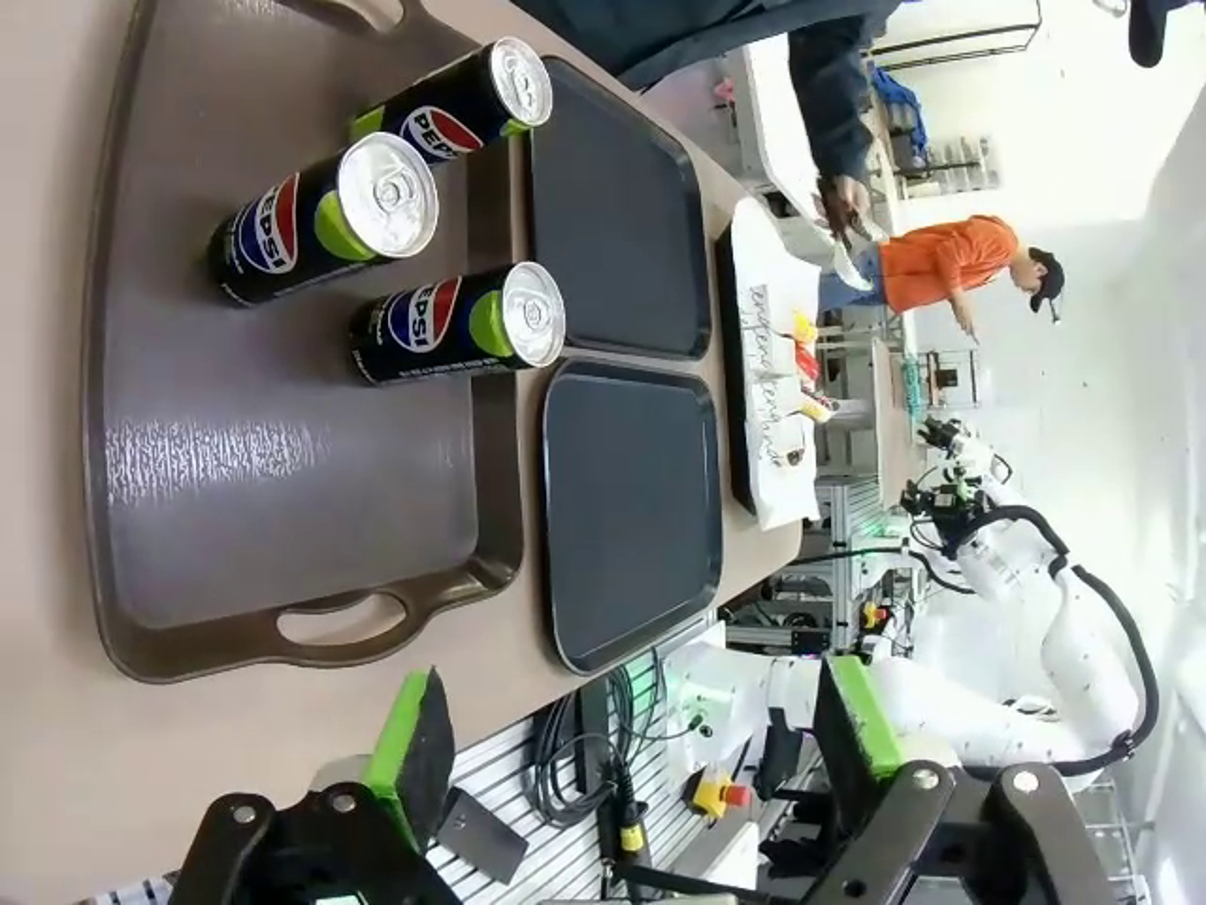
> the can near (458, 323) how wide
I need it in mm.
Approx. 46 millimetres
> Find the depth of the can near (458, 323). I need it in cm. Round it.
Approx. 31 centimetres
